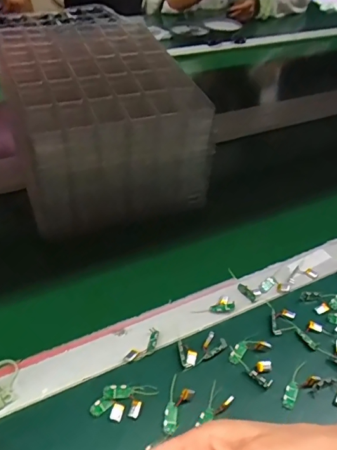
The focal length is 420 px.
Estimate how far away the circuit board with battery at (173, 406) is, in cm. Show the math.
Opposite edges: (177, 374), (163, 432)
Actual span ~ 5.7 cm
Apparent span = sqrt((177 - 163)**2 + (432 - 374)**2) = 60 px
Depth = focal length * actual span / apparent span = 420 * 5.7 / 60 = 39.9 cm
